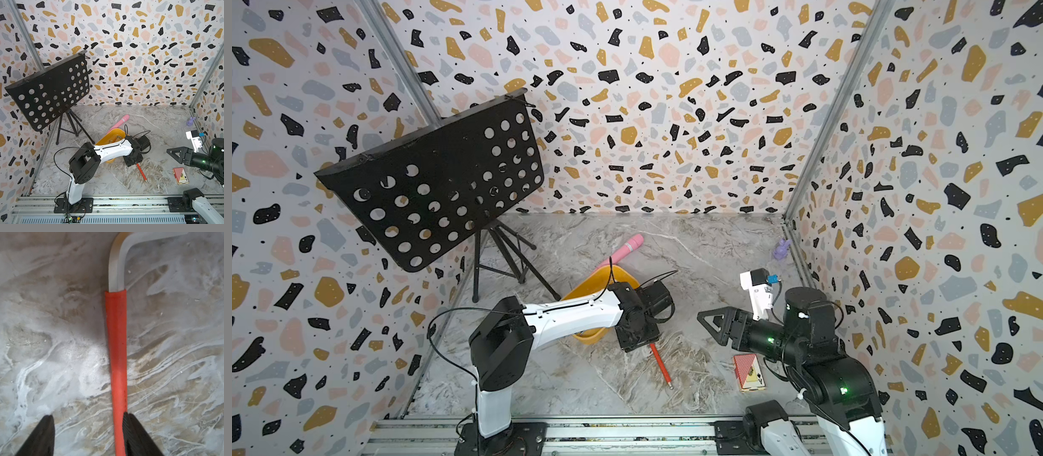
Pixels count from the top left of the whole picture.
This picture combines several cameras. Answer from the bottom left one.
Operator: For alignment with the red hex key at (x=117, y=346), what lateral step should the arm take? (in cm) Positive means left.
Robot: -2
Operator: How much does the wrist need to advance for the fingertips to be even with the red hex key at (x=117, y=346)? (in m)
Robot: 0.04
